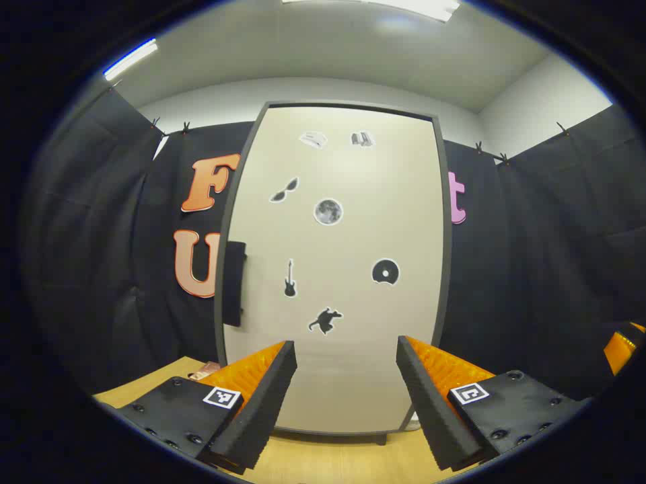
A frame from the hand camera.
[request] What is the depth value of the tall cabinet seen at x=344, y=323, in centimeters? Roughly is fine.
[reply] 31 cm from the camera.
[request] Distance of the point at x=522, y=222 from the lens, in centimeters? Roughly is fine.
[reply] Approximately 84 cm.
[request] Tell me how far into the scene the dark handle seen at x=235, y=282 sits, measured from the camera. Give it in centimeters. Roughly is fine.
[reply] 30 cm from the camera.
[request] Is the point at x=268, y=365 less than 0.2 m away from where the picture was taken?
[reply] Yes.
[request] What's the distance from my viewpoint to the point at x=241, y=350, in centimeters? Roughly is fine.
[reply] It's 32 cm away.
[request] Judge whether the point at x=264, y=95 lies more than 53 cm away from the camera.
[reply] Yes.
